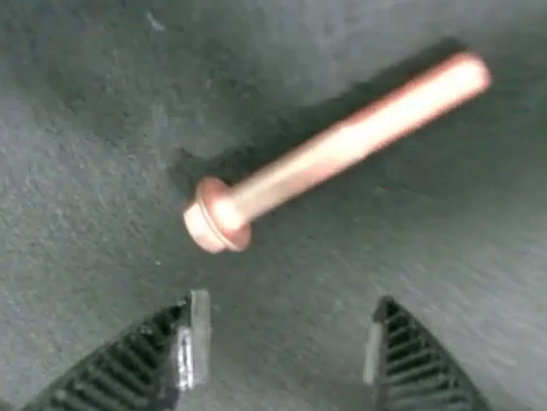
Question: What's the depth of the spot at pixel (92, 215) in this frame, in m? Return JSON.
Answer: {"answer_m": 0.156}

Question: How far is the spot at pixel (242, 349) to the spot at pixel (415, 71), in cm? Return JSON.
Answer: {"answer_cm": 10.0}

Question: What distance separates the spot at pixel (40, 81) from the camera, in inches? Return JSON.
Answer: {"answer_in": 5.4}

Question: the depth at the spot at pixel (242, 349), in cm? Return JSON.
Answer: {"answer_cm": 17.9}

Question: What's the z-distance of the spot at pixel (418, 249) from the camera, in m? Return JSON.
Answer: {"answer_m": 0.145}

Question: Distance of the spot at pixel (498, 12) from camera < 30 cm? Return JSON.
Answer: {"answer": true}

